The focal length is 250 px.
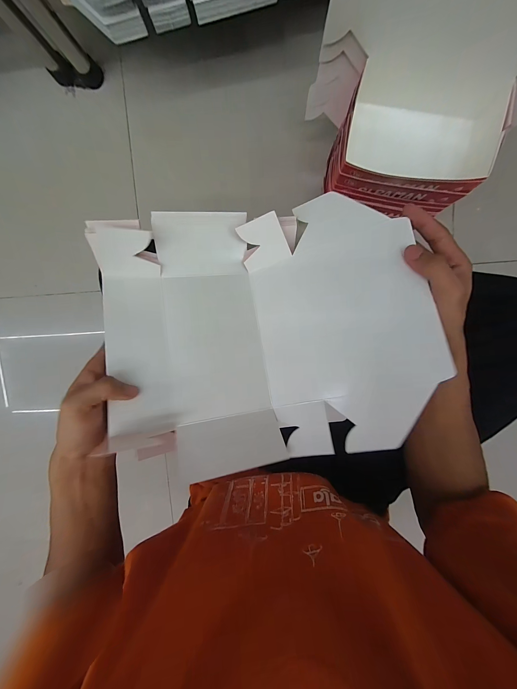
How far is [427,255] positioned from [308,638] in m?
0.324

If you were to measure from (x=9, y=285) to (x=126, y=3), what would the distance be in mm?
1238

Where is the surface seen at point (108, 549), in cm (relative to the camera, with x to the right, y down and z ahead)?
(-16.5, 22.5, 27.6)

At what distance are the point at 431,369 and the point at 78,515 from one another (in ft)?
1.240

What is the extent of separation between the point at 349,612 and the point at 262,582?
0.070m

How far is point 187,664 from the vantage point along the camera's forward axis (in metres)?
0.160

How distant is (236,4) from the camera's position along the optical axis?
1.095 ft

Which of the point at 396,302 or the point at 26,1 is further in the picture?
the point at 26,1

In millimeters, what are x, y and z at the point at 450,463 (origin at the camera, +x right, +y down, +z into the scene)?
(220, 135, 288)

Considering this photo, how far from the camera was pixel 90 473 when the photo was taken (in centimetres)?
25.9

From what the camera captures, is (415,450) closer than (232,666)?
No

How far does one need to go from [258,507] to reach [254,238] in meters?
0.315

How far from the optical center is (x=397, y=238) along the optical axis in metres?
0.256

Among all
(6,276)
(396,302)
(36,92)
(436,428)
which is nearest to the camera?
(396,302)

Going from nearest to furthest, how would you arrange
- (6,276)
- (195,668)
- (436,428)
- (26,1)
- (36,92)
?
(195,668) < (436,428) < (26,1) < (36,92) < (6,276)

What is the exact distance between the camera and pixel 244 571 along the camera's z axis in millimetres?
219

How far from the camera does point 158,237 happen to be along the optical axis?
28.4cm

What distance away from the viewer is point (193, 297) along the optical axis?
0.980ft

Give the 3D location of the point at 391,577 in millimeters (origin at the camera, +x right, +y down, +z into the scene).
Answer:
(113, 199, 215)

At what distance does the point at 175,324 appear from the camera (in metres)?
0.292

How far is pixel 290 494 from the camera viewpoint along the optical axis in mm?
299

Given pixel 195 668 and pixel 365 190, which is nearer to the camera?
pixel 195 668

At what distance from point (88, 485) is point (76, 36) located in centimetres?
72.1
